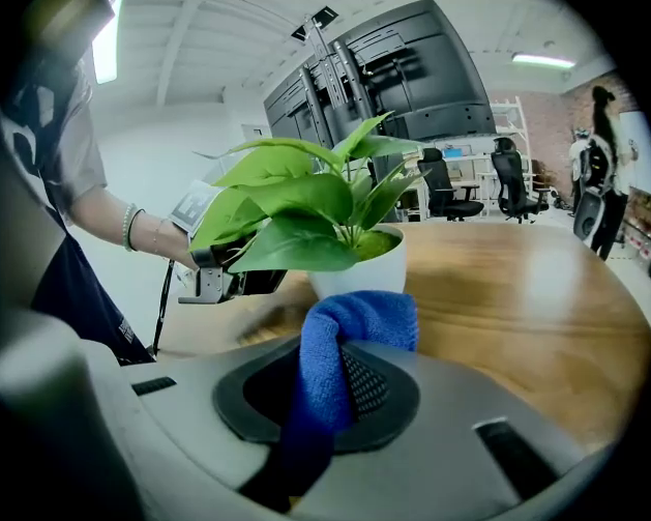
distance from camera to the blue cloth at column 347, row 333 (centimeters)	10.0
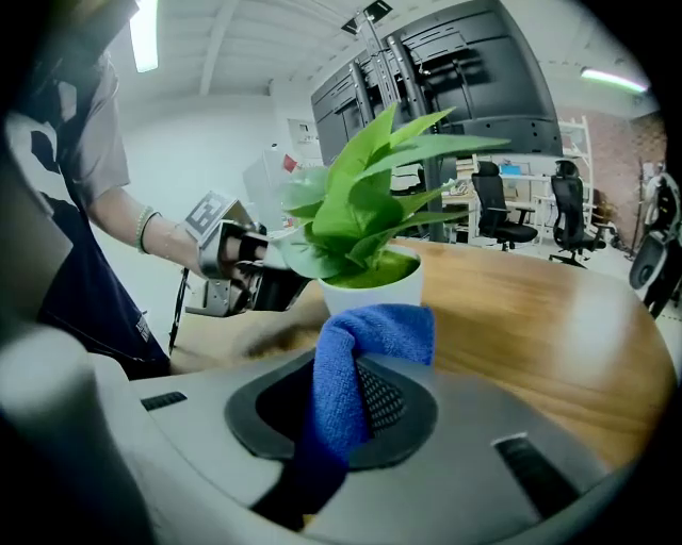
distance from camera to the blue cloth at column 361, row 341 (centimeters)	10.0
